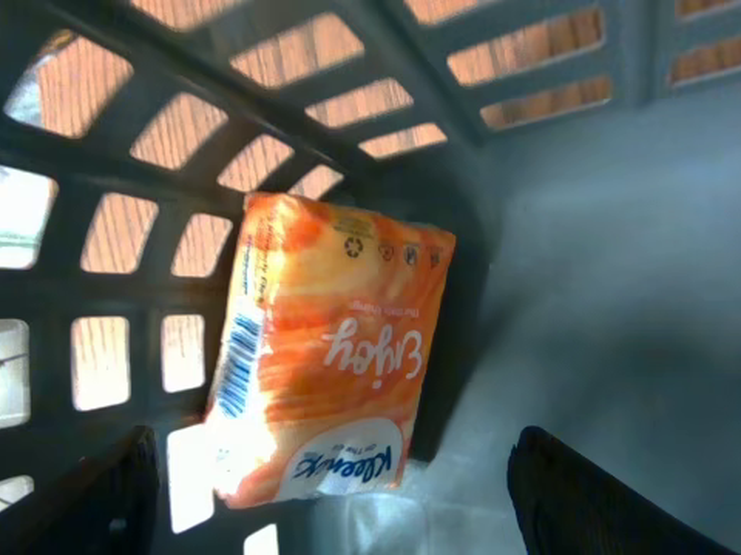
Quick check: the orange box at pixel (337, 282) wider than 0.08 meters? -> no
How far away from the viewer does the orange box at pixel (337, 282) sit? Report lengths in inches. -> approx. 4.5 inches
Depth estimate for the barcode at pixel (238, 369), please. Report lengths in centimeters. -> approx. 12.0 centimeters
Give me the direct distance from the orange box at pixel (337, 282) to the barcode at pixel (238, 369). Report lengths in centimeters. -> approx. 3.2 centimeters
